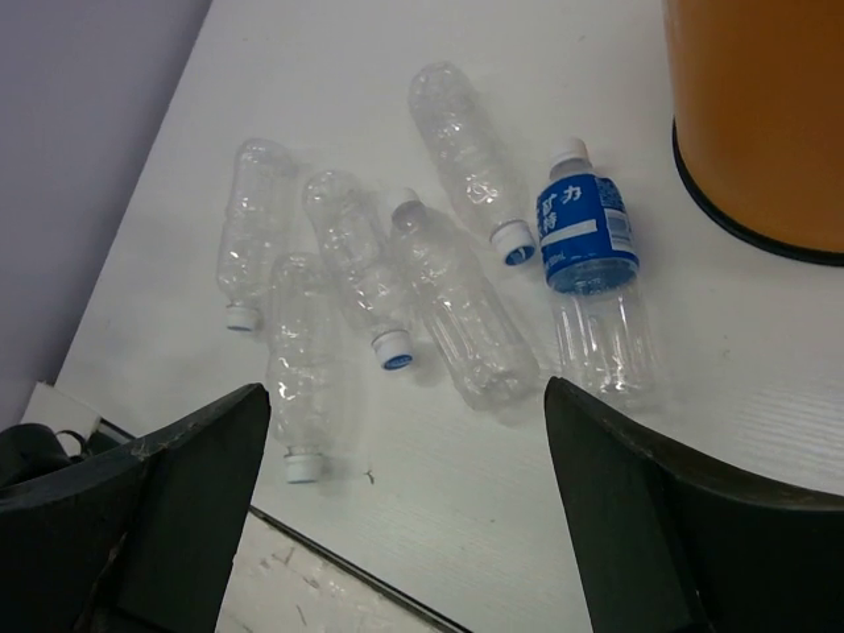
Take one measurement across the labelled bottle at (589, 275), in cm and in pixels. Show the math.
Real size ≈ 6.2 cm
Edges: (548, 283), (637, 267)
Size in pixels = √((637 - 548)² + (283 - 267)²) = 90 px
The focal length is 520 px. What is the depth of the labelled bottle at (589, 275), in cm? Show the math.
Depth = focal length · real size / size in pixels = 520 · 6.2 / 90 = 35.8 cm
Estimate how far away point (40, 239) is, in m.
0.727
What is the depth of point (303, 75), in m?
0.653
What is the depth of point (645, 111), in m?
0.416
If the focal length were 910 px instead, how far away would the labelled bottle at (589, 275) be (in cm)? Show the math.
Depth = focal length · real size / size in pixels = 910 · 6.2 / 90 = 62.7 cm
